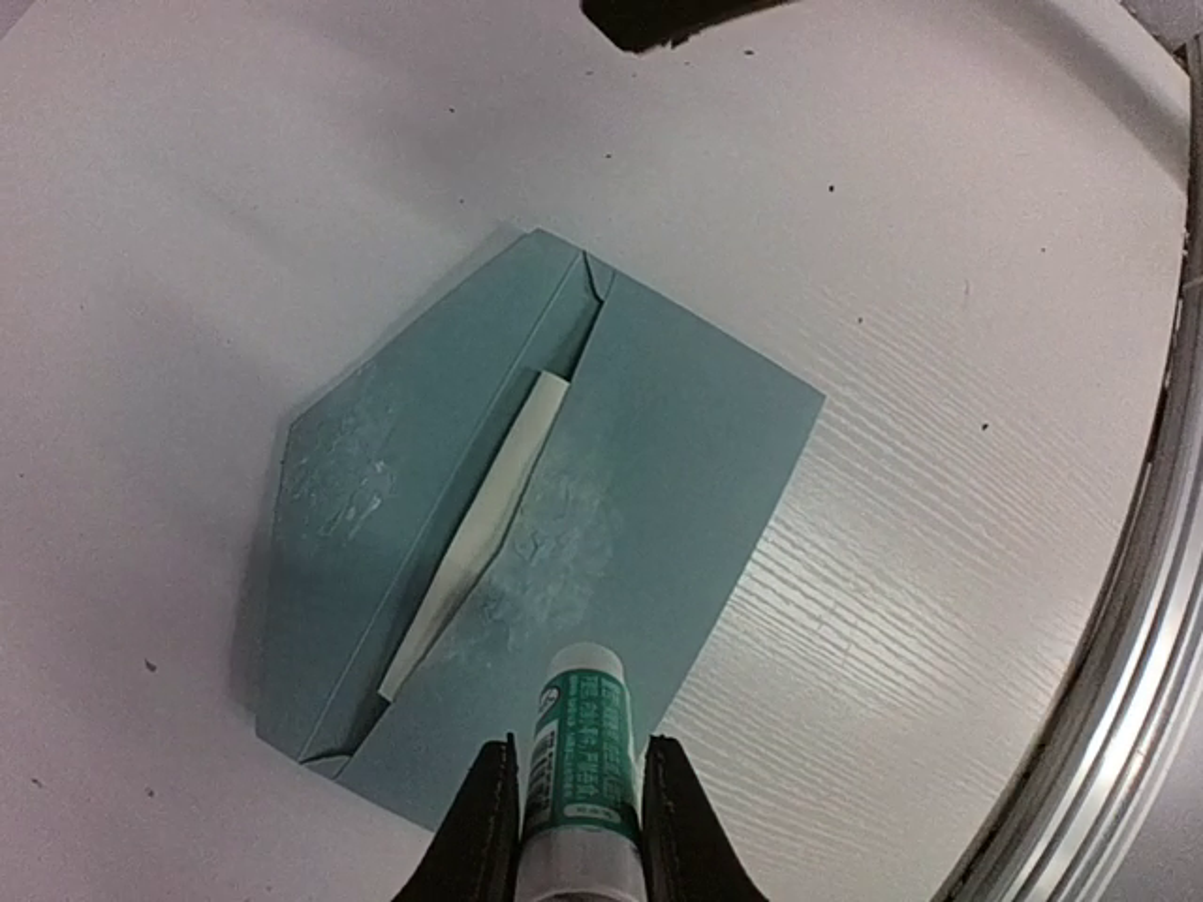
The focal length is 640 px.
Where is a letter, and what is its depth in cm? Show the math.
Pixel: (482, 532)
Opposite edges: (392, 702), (561, 378)
Size in pixels = sqrt((561 - 392)^2 + (702 - 378)^2) = 365 px
Real size: about 13.4 cm
Distance from the camera = focal length * real size / size in pixels = 640 * 13.4 / 365 = 23.5 cm
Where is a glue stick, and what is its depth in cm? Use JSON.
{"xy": [587, 724], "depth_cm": 10.0}
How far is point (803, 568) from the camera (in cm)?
23.2
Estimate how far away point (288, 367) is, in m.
0.23
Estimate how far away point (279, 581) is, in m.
0.22
